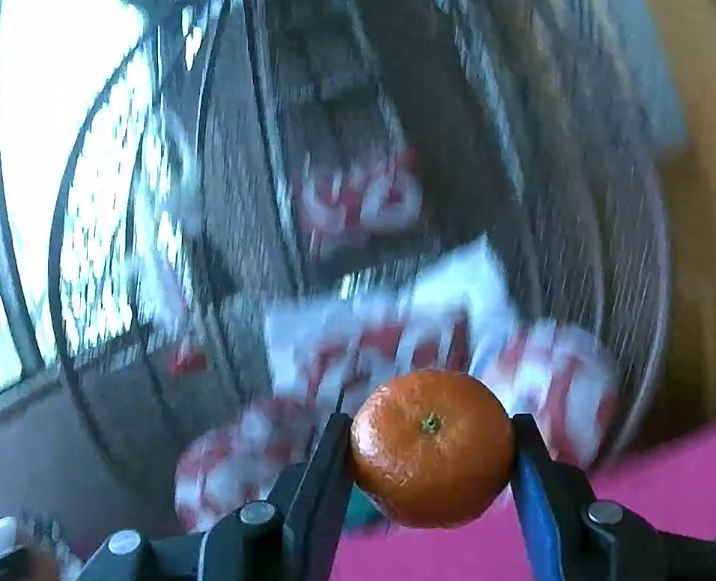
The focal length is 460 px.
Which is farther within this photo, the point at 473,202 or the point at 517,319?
the point at 473,202

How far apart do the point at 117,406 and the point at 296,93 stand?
2.995 feet

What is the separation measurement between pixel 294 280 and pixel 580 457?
2.735 feet

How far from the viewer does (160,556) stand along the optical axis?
0.07 m

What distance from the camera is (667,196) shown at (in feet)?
1.94

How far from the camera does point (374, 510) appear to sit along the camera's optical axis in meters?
0.61

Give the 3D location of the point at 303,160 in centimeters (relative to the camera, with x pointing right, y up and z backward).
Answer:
(-14.0, 32.0, -111.3)

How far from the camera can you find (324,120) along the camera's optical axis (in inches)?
45.22

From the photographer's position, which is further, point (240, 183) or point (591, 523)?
point (240, 183)

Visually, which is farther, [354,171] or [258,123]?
[258,123]

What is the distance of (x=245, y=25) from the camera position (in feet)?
3.99

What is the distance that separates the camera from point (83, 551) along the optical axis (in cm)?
60.7

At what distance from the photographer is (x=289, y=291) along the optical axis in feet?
3.80

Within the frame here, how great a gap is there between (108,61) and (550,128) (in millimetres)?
1460

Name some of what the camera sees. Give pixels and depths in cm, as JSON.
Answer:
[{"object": "table", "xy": [696, 516], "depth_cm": 34.1}]

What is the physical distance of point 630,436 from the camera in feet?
1.59

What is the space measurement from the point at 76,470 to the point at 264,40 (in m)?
1.23

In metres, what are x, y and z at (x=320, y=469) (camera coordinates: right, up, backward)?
(-0.009, -0.038, -0.094)
